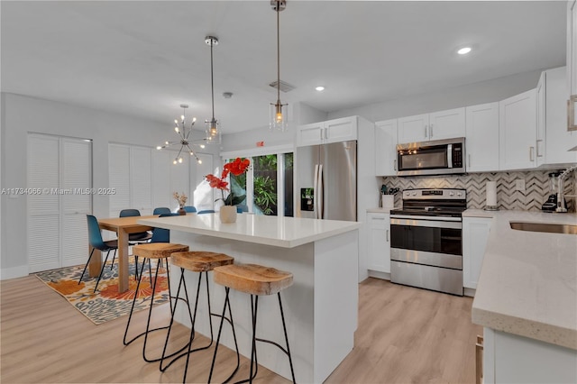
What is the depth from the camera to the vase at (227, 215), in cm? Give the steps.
Edges: (228, 205), (228, 223)
Real size across the line of sight ≈ 14.5 cm
Size in the image = 223 - 205 = 18 px
Focal length ≈ 280 px
Depth = focal length · real size / size in the image = 280 · 14.5 / 18 = 225.6 cm
